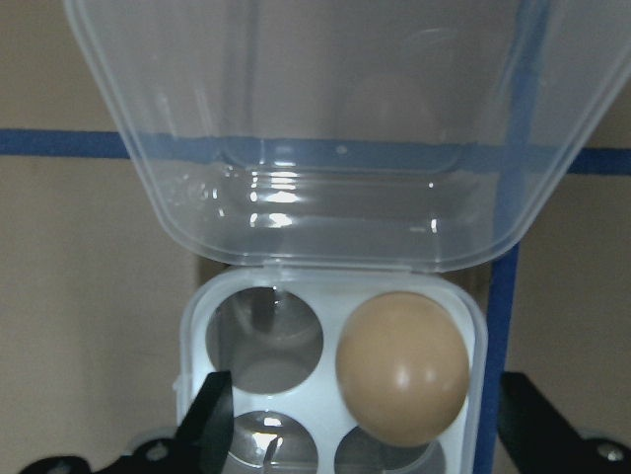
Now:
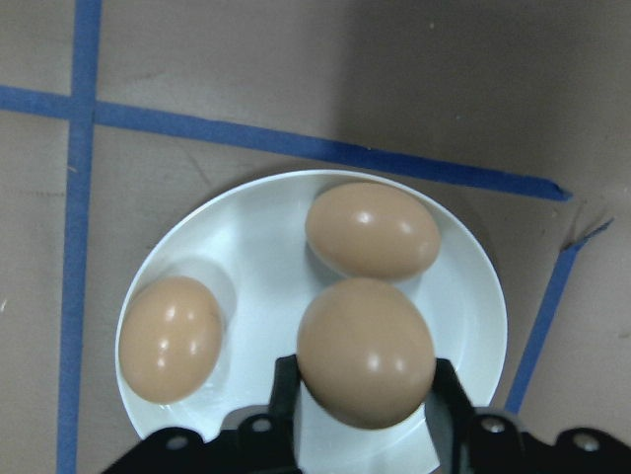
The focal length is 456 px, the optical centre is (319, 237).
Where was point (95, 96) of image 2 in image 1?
out of view
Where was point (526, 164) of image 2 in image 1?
out of view
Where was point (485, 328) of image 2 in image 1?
out of view
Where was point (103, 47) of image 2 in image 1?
out of view
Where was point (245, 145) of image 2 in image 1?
out of view
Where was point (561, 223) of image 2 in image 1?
out of view
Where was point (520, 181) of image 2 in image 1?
out of view
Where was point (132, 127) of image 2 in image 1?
out of view
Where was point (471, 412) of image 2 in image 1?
on the gripper
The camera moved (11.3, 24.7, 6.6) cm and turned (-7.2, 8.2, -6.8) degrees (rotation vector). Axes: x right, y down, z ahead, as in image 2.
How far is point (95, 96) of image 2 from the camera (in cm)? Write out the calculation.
Same point in image 1: out of view, so can't triangulate
Estimated depth ≈ 18.4 cm
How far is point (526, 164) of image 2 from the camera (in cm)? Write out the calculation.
Same point in image 1: out of view, so can't triangulate
Estimated depth ≈ 21.2 cm
